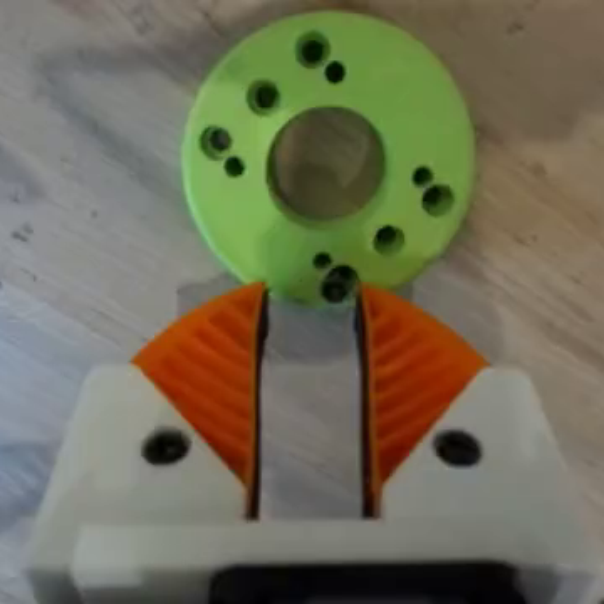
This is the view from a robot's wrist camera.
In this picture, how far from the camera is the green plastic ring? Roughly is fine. approx. 7 inches
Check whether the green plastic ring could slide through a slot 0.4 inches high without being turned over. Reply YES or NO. NO
